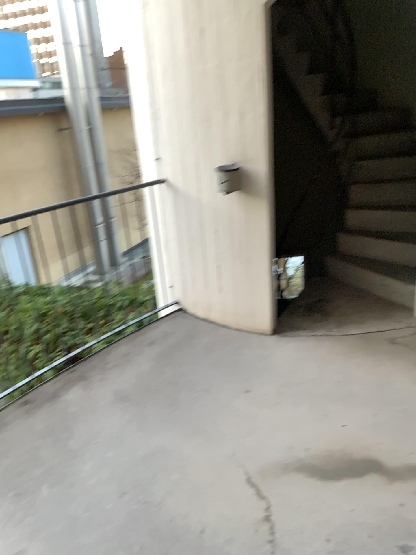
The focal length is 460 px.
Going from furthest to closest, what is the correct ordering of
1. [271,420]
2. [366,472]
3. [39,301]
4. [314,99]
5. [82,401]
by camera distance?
[314,99] > [39,301] > [82,401] > [271,420] > [366,472]

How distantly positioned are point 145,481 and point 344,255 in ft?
8.97

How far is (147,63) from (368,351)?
2417mm

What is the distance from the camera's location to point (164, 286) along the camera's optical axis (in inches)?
154

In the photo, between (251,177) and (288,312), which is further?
(288,312)

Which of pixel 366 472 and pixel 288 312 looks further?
pixel 288 312

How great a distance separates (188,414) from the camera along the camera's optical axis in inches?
95.3

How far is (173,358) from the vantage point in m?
2.96

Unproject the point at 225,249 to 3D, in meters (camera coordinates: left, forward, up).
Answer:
(-0.12, 3.16, 0.15)

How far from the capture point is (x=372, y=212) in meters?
4.00

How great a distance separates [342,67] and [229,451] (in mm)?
3722

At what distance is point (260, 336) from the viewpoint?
316 cm

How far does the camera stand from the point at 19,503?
1.94m

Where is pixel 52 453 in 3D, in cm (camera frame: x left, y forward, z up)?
(74, 220, -86)

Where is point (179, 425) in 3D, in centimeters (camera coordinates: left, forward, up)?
(14, 234, -78)

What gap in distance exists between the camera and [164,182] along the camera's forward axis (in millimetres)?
3424

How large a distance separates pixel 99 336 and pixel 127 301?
13.2 inches

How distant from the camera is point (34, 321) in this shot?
2762mm

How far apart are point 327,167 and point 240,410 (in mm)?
2317

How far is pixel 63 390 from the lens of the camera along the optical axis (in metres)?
2.68

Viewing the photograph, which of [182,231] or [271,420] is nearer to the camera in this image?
[271,420]

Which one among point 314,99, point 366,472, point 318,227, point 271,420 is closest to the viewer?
point 366,472

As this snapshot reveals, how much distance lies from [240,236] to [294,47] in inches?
83.1
